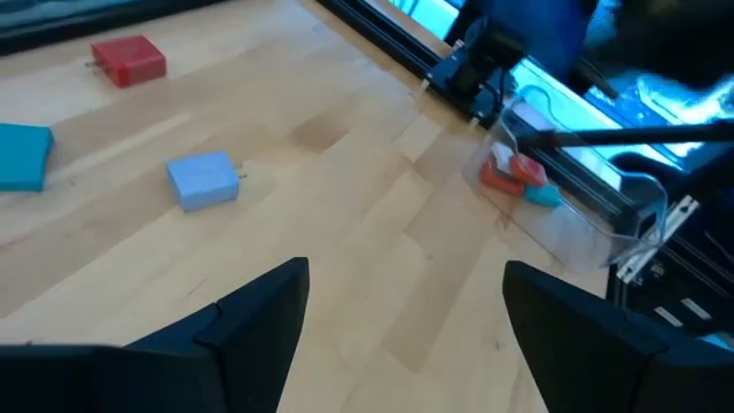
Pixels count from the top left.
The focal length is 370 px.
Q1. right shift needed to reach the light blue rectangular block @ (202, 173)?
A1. no

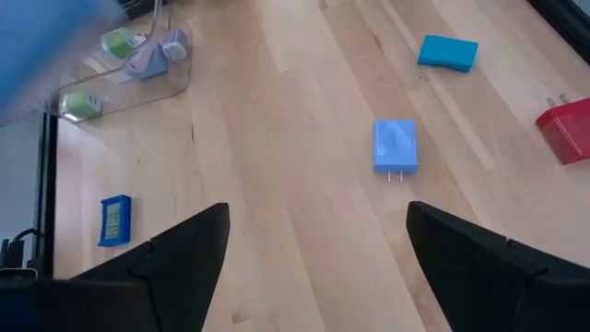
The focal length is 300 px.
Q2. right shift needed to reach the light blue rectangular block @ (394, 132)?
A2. yes

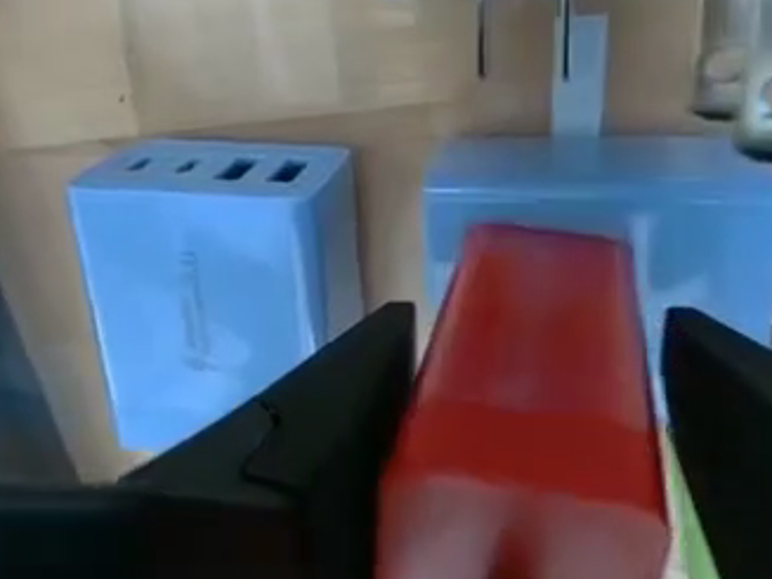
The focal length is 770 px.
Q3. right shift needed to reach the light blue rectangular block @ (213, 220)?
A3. no

